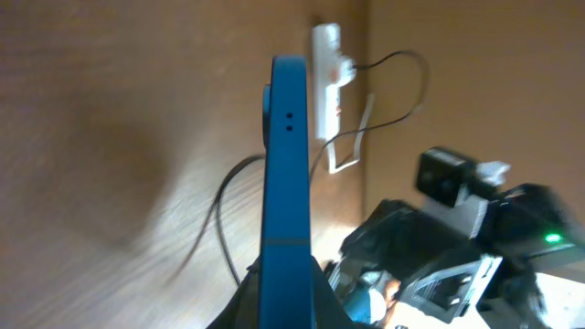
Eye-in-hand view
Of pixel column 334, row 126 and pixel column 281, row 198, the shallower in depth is pixel column 281, row 198.
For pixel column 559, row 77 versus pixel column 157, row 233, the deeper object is pixel column 559, row 77.
